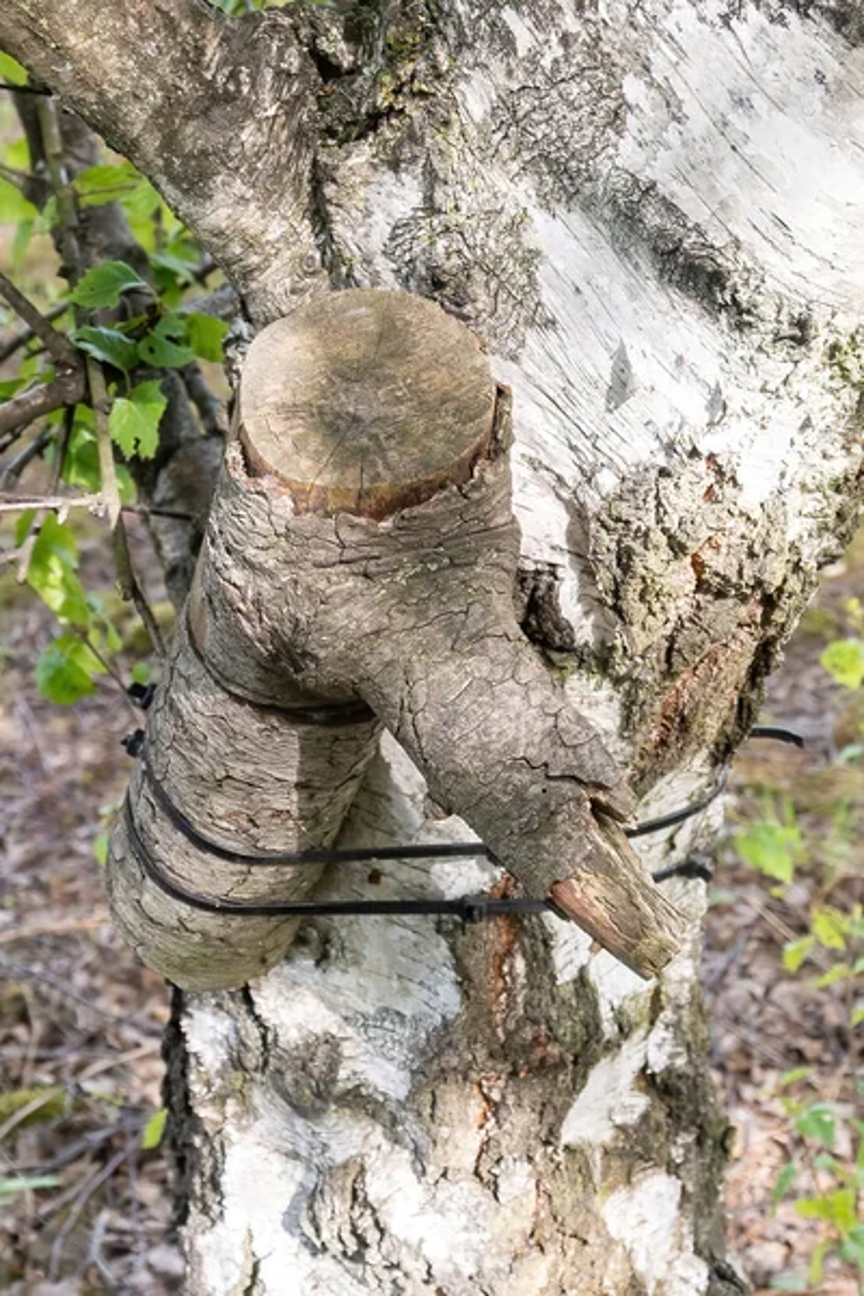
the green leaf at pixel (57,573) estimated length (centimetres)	5
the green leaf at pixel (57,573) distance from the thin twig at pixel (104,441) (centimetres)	9
